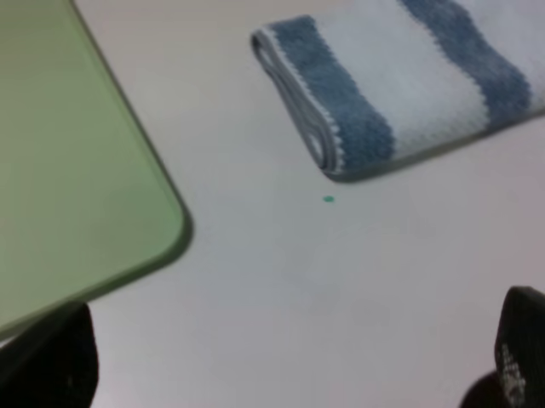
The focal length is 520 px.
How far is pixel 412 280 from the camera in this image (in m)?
0.376

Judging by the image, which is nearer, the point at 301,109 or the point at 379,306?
the point at 379,306

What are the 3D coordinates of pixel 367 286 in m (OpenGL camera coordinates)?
(0.069, -0.061, -0.373)

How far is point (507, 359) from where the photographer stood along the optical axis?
0.108 metres

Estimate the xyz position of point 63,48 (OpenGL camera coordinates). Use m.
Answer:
(-0.197, 0.147, -0.496)

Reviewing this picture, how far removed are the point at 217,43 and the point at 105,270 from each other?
0.825 feet

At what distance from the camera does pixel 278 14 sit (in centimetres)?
52.8

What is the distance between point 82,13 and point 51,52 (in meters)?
0.063

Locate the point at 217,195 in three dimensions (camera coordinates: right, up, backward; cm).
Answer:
(-4.3, 0.5, -41.3)

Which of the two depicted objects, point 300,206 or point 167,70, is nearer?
point 300,206

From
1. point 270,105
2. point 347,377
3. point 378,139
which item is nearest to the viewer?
point 347,377

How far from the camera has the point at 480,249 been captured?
39.0cm

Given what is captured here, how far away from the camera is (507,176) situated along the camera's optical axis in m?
0.425

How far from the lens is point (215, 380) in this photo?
1.110 ft

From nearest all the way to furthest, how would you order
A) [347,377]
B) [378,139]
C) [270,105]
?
[347,377]
[378,139]
[270,105]

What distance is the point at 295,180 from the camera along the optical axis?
16.61 inches

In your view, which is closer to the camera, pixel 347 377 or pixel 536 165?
pixel 347 377

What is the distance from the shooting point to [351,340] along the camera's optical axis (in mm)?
353

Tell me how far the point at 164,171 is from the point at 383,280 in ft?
0.638

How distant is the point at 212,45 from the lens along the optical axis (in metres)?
0.505

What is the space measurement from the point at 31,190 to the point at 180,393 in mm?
201

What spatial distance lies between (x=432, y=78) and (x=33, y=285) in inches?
13.58

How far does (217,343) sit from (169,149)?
17.3 cm
